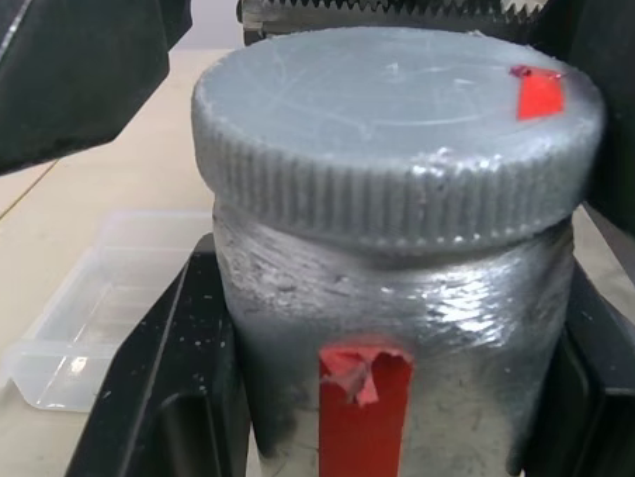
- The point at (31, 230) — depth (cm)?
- 34.7 centimeters
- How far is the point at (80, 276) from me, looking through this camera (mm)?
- 295 millimeters
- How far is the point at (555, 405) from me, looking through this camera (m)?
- 0.067 meters
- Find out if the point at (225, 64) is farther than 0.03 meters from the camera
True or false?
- True
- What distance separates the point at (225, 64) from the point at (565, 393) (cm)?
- 5.6 centimeters
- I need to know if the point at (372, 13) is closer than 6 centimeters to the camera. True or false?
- False
